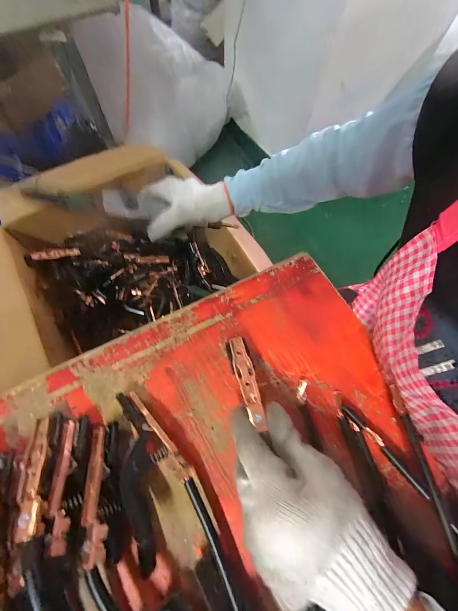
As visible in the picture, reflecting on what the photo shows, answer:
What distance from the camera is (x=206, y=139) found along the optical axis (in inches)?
55.09

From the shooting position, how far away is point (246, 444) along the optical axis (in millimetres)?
203

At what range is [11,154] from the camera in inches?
60.69

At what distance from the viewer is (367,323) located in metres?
0.318

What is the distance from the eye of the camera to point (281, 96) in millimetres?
1027

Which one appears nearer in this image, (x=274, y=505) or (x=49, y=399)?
(x=274, y=505)

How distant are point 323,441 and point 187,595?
0.552ft

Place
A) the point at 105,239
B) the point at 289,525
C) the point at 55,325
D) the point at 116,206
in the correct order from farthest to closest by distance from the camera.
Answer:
1. the point at 105,239
2. the point at 55,325
3. the point at 116,206
4. the point at 289,525

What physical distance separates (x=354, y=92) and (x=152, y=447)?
4.408 feet

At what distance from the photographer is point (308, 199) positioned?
1.199 ft

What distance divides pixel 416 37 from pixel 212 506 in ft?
4.638

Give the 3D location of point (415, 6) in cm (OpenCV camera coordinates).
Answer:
(56.1, -89.9, 79.4)

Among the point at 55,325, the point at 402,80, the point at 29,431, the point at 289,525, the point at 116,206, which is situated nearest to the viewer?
the point at 289,525

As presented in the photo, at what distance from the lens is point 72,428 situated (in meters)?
0.247

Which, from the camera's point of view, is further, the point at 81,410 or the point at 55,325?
the point at 55,325

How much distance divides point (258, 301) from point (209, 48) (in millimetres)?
1721

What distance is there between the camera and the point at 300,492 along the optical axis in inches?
6.77

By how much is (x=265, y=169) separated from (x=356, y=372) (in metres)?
0.285

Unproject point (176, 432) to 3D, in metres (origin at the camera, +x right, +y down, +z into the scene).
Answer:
(-0.053, 0.128, 0.266)

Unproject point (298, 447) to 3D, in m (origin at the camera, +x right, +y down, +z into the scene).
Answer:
(0.053, 0.108, 0.201)

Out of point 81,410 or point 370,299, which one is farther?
point 370,299

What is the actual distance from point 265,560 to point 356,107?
144.4 cm

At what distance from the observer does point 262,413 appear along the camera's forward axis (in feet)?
0.731
